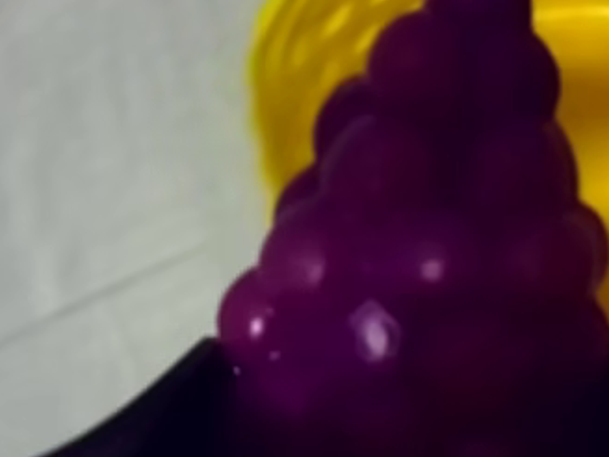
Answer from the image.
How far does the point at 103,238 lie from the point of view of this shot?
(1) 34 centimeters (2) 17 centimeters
1
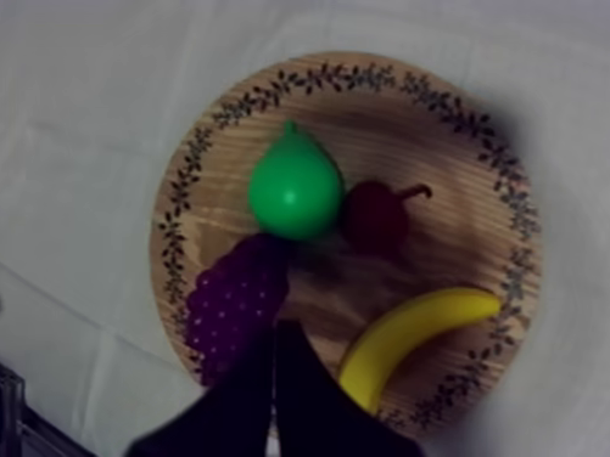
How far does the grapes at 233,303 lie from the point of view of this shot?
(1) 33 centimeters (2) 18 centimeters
1
